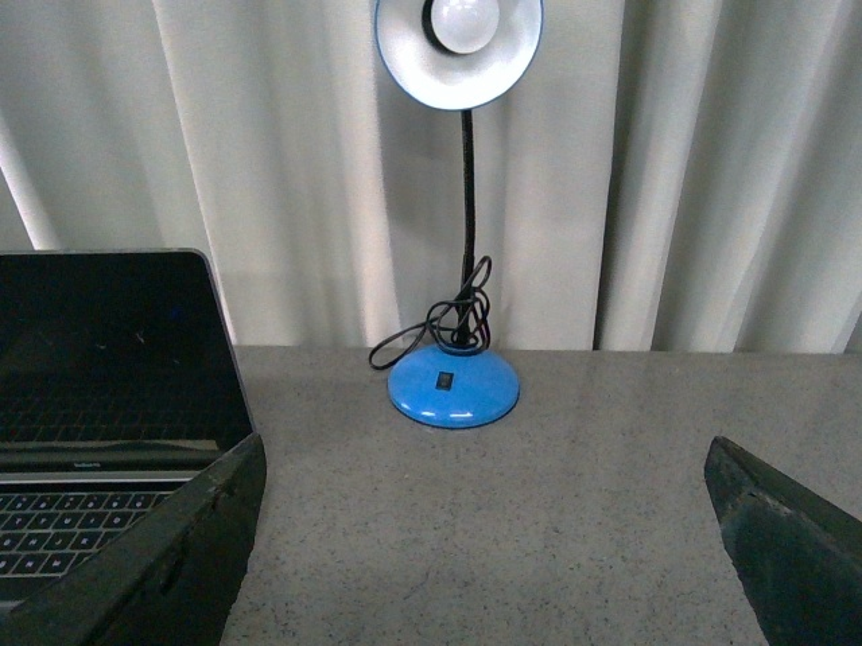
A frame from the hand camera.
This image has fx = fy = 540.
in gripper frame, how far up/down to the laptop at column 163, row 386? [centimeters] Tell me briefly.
The gripper should go 18.8 centimeters down.
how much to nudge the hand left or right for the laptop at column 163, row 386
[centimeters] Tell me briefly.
22.6 centimeters to the left.
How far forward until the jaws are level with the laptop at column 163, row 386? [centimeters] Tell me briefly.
27.5 centimeters ahead.
